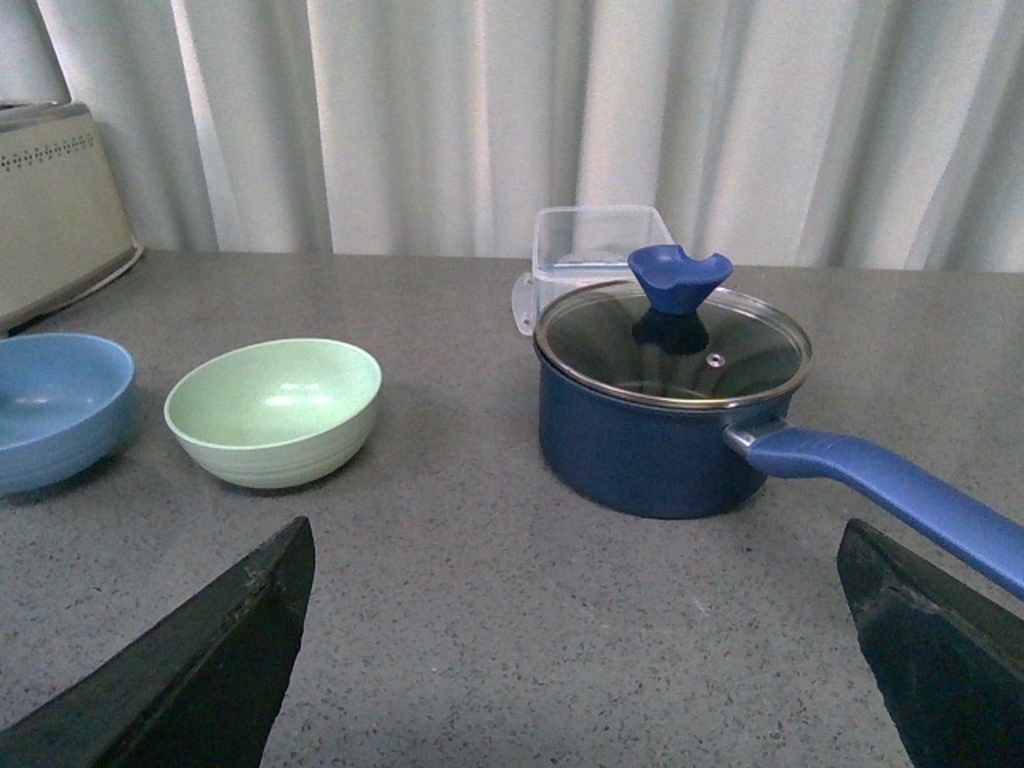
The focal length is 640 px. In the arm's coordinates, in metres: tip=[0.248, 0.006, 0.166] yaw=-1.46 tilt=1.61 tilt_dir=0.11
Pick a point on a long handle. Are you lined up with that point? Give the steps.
Long handle: pixel (968, 528)
Where the gripper would land if it went straight down: below the image
Error right in the image ~ 0.160 m
Error up in the image ~ 0.109 m
Image right, in the arm's axes = (cos(yaw), sin(yaw)) = (cos(-1.46), sin(-1.46)) = (0.111, -0.994)
Image up, in the arm's axes = (-sin(yaw), cos(yaw)) = (0.994, 0.111)
Move = error right * image right + error up * image up = 0.160 * (0.111, -0.994) + 0.109 * (0.994, 0.111) = (0.126, -0.147) m
Target = tip + move = (0.248, 0.006) + (0.126, -0.147) = (0.374, -0.141) m
Length of the move = sqrt(0.126**2 + (-0.147)**2) = 0.194 m
Lined up (within 0.02 m)? 0.194 >= 0.02, so no
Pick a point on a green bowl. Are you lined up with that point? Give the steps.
Green bowl: pixel (272, 415)
Where the gripper would land if it went straight down: below the image
Error right in the image ~ -0.187 m
Error up in the image ~ 0.318 m
Image right, in the arm's axes = (cos(yaw), sin(yaw)) = (cos(-1.46), sin(-1.46)) = (0.111, -0.994)
Image up, in the arm's axes = (-sin(yaw), cos(yaw)) = (0.994, 0.111)
Move = error right * image right + error up * image up = -0.187 * (0.111, -0.994) + 0.318 * (0.994, 0.111) = (0.295, 0.221) m
Target = tip + move = (0.248, 0.006) + (0.295, 0.221) = (0.543, 0.227) m
Length of the move = sqrt(0.295**2 + 0.221**2) = 0.369 m
Lined up (within 0.02 m)? 0.369 >= 0.02, so no
